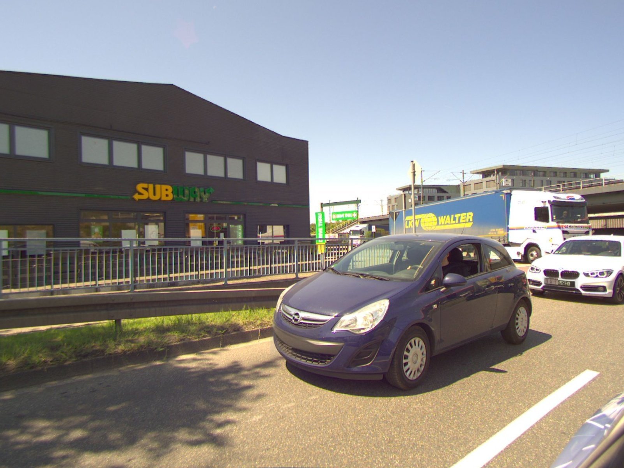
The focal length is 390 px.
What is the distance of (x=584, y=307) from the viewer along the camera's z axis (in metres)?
8.06

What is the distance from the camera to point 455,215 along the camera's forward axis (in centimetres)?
2732

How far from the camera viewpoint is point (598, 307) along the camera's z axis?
807 centimetres

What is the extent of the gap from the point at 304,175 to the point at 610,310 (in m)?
17.7

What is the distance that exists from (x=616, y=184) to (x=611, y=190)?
1.11 m

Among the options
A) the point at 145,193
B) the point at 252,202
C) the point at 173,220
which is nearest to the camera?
the point at 145,193

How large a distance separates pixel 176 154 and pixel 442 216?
1963 centimetres

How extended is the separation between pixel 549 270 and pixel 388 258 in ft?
17.5

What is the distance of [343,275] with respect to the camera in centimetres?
441

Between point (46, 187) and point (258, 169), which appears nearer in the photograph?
point (46, 187)

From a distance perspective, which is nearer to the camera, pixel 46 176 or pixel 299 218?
pixel 46 176

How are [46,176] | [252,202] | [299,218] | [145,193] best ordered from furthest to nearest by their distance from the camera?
[299,218]
[252,202]
[145,193]
[46,176]

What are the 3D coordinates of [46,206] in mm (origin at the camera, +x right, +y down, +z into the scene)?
(-9675, -953, 13520)

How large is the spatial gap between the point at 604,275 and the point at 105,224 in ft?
55.9

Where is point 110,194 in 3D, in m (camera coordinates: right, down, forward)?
(-8.17, -1.54, 15.18)

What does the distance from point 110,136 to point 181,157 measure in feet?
10.4

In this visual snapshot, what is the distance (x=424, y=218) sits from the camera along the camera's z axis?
1209 inches

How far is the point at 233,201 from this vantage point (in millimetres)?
19660

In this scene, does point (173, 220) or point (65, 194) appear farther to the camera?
point (173, 220)

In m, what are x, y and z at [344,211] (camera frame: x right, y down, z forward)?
(1.56, -1.07, 18.90)

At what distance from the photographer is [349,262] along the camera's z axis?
5.32 m

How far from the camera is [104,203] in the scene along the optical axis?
1501cm

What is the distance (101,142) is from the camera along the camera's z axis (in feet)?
49.6
